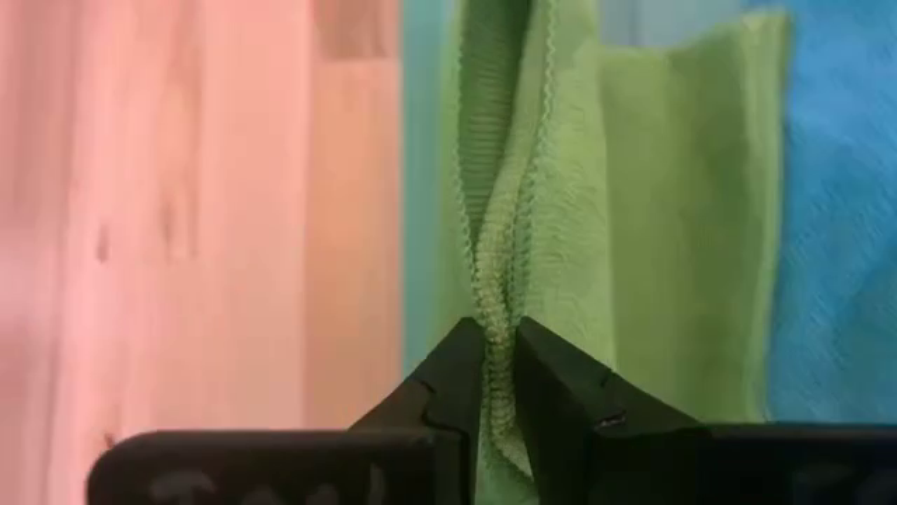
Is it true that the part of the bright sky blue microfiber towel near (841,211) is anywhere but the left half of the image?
yes
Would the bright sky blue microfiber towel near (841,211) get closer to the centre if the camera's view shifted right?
yes
